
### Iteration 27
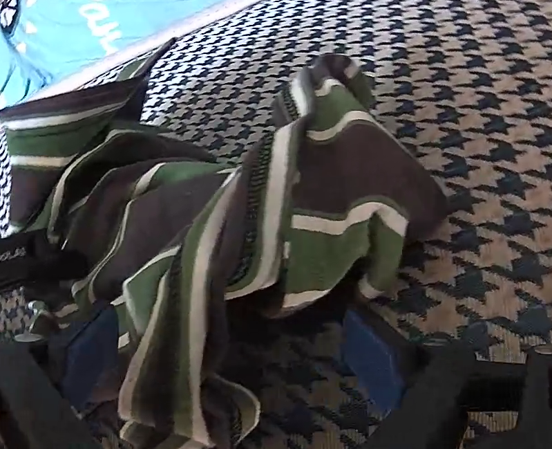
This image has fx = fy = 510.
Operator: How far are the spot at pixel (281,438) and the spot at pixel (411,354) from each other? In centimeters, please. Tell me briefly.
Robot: That's roughly 11.0 cm.
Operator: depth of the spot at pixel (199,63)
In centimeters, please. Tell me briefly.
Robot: It's about 50.1 cm away.
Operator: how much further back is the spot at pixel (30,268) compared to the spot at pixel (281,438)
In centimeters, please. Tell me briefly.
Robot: Roughly 4.0 cm farther from the camera.
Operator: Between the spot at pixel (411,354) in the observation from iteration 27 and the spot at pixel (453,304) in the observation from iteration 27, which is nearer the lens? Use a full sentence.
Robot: The closer one is the spot at pixel (411,354) in the observation from iteration 27.
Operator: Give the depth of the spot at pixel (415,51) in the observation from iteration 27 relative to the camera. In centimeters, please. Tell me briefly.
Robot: Roughly 32.6 cm.

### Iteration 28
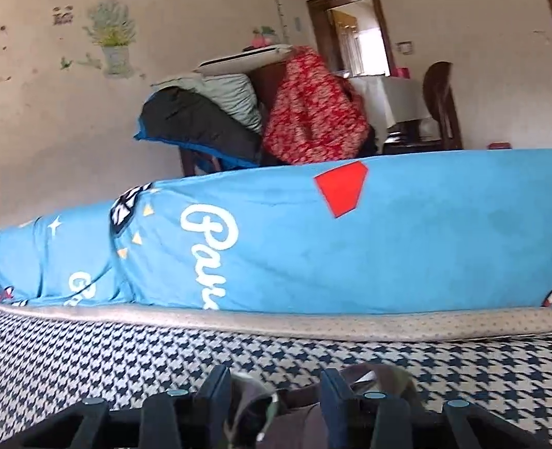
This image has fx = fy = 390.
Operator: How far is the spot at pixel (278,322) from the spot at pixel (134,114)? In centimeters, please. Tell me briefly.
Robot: ~164.1 cm
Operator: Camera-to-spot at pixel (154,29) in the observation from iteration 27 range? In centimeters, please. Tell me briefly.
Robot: I'd say 64.1 cm.
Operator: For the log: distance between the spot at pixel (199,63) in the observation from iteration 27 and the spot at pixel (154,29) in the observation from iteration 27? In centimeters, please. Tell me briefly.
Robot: Looks like 19.0 cm.

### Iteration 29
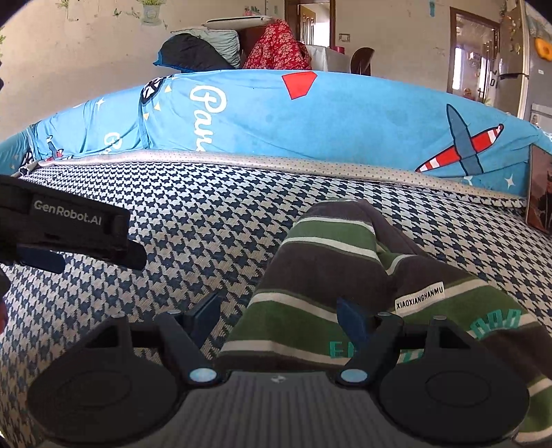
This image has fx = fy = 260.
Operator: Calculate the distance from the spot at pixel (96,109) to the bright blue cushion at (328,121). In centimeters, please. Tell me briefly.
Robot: Approximately 60.5 cm.
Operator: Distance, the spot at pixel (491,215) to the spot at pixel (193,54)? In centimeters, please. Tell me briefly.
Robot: That's roughly 158.8 cm.
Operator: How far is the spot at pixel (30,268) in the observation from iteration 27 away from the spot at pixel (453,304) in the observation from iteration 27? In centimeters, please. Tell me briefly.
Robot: The distance is about 18.9 cm.
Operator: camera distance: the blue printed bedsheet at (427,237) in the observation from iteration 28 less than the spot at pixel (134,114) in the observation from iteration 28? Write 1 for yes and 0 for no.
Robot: 1
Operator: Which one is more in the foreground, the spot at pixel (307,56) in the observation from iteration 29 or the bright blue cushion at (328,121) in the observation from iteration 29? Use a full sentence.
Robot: The bright blue cushion at (328,121) in the observation from iteration 29 is nearer the lens.
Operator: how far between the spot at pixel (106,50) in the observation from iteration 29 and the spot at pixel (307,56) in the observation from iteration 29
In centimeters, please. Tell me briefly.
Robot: approx 122.2 cm
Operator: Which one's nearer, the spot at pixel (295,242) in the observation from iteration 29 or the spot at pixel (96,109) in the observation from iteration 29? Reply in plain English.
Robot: The spot at pixel (295,242) in the observation from iteration 29, by the look of it.
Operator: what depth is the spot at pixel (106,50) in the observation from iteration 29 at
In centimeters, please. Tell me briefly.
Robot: About 96.6 cm.
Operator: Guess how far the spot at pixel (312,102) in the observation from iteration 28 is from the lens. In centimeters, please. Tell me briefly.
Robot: 131.6 cm or so.
